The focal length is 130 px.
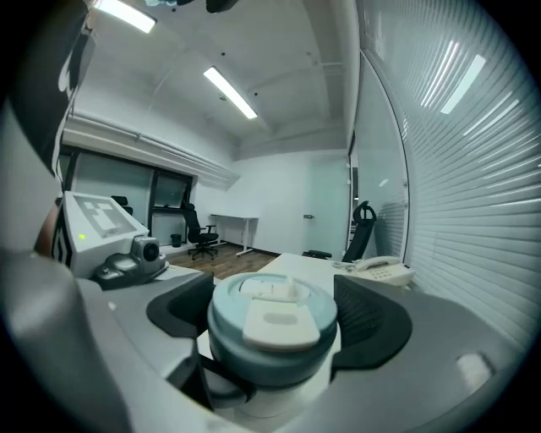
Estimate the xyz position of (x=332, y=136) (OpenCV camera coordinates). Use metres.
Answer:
(1.302, -1.689, 2.422)

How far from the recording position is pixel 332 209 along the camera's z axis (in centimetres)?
236.1

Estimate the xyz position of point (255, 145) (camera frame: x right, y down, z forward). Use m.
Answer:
(-0.489, -1.866, 3.281)

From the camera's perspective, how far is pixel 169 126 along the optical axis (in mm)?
1826

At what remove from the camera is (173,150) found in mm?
1789

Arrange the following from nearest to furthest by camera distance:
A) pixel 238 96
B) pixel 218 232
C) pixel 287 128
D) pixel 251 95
pixel 238 96 → pixel 251 95 → pixel 287 128 → pixel 218 232

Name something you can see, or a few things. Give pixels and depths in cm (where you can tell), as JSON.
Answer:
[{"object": "office chair", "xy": [363, 224], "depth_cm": 75.2}, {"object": "light blue lid", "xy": [272, 319]}]

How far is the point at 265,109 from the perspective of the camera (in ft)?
8.12

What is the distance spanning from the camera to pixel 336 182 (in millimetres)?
2337

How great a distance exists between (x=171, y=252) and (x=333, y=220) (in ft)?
11.13

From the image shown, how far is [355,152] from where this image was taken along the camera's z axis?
6.700 ft

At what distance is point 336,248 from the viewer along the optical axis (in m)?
2.30

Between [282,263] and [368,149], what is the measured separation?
128.4 centimetres

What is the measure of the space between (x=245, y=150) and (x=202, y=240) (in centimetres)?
264.4

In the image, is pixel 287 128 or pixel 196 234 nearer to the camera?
pixel 196 234

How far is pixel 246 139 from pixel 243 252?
3.17 metres

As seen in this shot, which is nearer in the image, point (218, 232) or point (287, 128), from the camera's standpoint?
point (287, 128)

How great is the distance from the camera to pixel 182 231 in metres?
2.75
